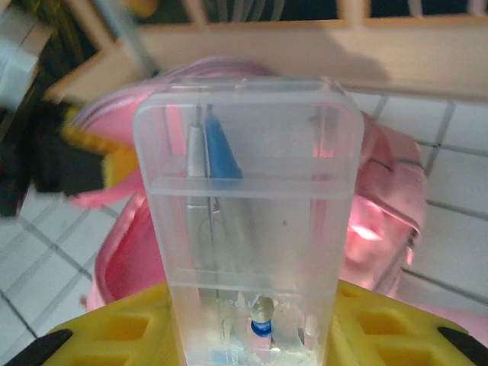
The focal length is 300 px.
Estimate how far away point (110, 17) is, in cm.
77.2
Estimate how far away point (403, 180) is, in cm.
32.5
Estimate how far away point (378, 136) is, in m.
0.38
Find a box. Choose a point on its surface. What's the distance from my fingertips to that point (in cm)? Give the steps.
Where the fingertips would meet: pixel (250, 297), depth ≈ 9.3 cm
Box: pixel (248, 162), depth ≈ 5.8 cm
Forward = object depth - fingertip depth = 5.8 - 9.3 = -3.5 cm
Right of the fingertips ≈ -0.1 cm
Down from the fingertips ≈ -3.9 cm
Distance = √(forward² + right² + down²) = √((-3.5)² + (-0.1)² + (-3.9)²) = 5.2 cm
